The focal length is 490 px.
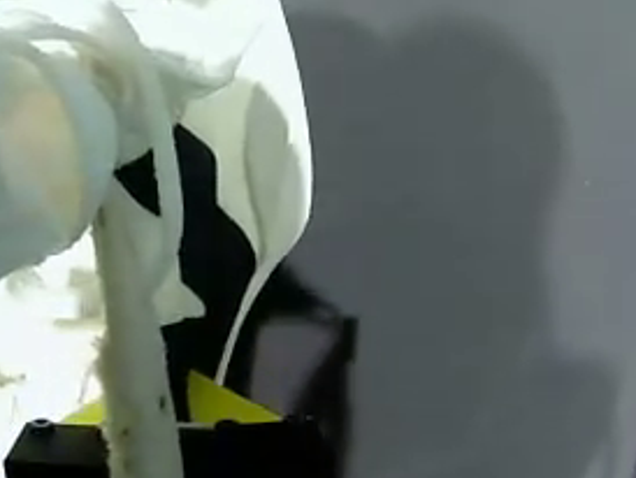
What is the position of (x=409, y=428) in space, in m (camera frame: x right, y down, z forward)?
(0.046, 0.086, 0.214)

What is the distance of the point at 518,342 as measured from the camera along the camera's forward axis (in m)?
0.219

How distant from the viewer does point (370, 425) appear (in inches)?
8.27

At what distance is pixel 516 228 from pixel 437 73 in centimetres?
7.6

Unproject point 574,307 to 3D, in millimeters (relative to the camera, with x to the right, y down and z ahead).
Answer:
(132, 36, 223)

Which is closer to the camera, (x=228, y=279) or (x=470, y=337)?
(x=228, y=279)

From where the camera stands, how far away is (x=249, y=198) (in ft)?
0.580

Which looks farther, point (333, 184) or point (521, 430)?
point (521, 430)

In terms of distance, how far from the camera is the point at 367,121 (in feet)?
0.634

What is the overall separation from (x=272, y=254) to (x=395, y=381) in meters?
0.081

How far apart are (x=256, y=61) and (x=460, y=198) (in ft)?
0.333

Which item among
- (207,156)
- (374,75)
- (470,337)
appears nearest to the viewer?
(207,156)

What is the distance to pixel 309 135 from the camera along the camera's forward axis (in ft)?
0.616

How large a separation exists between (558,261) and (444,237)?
2.59 inches

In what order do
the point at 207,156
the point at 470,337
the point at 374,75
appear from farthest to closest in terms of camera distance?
the point at 470,337 > the point at 374,75 > the point at 207,156

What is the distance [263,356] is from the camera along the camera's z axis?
197 mm

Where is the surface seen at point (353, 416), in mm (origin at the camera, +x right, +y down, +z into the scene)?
(19, 77, 208)

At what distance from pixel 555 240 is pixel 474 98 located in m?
0.077

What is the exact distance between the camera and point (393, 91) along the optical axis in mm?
194

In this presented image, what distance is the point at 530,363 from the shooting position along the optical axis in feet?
0.728

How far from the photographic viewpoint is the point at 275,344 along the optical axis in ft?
0.647
